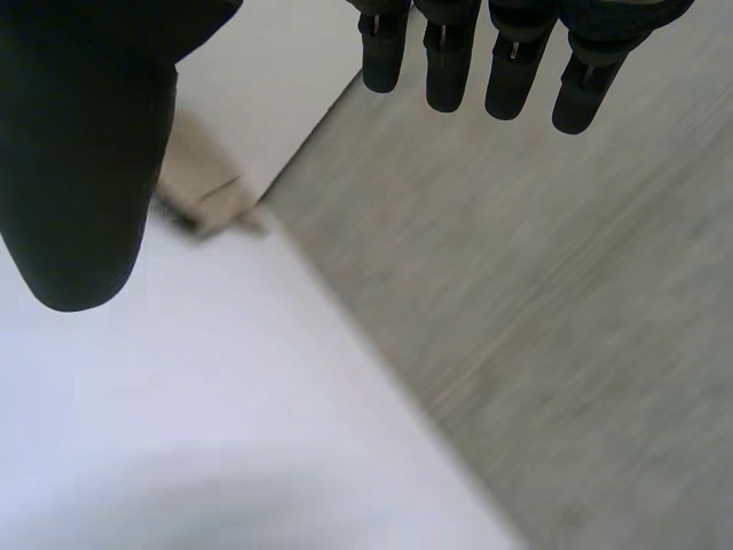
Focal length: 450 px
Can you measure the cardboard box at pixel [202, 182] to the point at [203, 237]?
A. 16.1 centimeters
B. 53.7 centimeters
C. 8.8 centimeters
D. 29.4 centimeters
C. 8.8 centimeters
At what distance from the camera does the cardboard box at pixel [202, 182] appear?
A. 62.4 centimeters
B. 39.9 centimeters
A. 62.4 centimeters
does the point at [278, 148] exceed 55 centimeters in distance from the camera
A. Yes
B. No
A. Yes
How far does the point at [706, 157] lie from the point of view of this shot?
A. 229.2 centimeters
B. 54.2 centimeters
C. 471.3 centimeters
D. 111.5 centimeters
B. 54.2 centimeters
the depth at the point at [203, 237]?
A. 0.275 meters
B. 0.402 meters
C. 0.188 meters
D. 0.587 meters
D. 0.587 meters
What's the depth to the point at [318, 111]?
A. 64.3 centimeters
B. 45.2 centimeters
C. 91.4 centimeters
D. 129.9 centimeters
C. 91.4 centimeters
